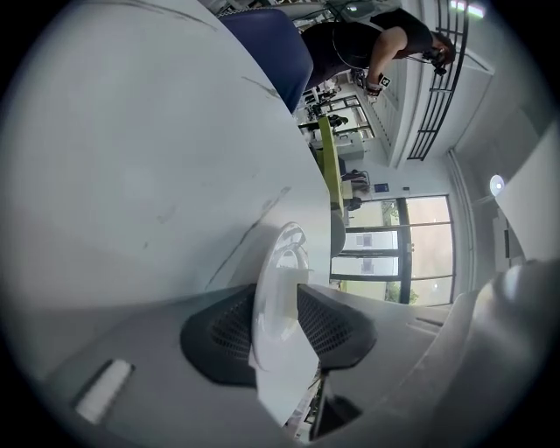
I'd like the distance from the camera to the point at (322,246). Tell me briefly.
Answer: About 31.3 centimeters from the camera.
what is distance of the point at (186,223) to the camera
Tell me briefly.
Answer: 6.0 centimeters.
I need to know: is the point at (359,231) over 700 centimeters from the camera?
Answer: No.
